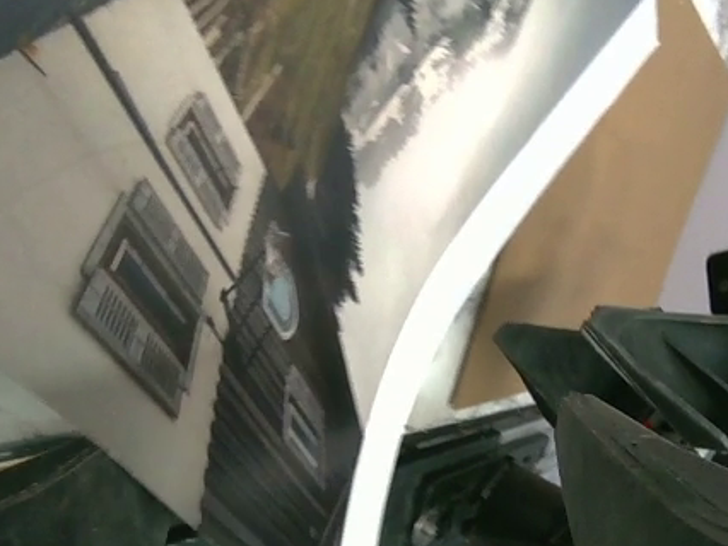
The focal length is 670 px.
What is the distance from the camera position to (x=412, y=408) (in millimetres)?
370

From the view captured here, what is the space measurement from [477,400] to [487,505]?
0.090 metres

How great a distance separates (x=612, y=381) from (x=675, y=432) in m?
0.073

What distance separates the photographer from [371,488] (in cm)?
24.3

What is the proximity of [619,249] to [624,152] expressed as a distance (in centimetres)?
9.7

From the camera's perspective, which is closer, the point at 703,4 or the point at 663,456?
the point at 663,456

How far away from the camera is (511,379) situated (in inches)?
18.00

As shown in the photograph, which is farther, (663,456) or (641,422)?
(641,422)

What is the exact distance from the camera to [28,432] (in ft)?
0.642

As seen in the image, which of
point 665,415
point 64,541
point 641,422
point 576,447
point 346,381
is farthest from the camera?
point 641,422

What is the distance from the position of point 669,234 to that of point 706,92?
0.452ft

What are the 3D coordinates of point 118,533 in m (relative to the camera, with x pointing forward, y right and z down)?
(0.104, -0.039, 0.041)

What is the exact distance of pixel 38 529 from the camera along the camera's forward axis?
3.22 inches

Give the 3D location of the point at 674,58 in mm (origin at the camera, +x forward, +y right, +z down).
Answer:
(504, 235, -162)

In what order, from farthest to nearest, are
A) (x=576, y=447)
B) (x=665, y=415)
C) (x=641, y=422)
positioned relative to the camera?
(x=641, y=422), (x=665, y=415), (x=576, y=447)

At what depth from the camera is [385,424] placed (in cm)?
25.8

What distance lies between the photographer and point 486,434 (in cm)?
45.7

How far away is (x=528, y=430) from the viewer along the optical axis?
52.0cm

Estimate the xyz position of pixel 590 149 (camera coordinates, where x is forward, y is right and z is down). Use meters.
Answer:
(0.437, 0.148, -0.081)

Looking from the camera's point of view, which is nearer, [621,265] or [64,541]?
[64,541]

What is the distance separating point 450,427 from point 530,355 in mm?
83

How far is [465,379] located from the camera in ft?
1.318

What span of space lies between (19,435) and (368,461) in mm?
113
